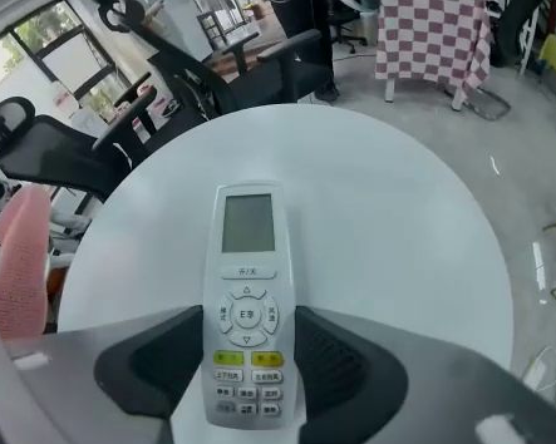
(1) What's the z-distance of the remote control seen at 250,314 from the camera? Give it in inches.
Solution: 3.6 inches.
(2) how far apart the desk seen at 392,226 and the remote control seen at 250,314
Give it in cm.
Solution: 10.6 centimeters.
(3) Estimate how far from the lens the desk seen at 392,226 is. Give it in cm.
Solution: 12.2 centimeters.
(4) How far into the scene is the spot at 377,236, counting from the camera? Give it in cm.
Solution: 12.2 centimeters.
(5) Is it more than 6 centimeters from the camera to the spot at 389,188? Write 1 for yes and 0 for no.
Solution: 1
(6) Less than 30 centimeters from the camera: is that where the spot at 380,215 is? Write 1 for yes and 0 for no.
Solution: 1
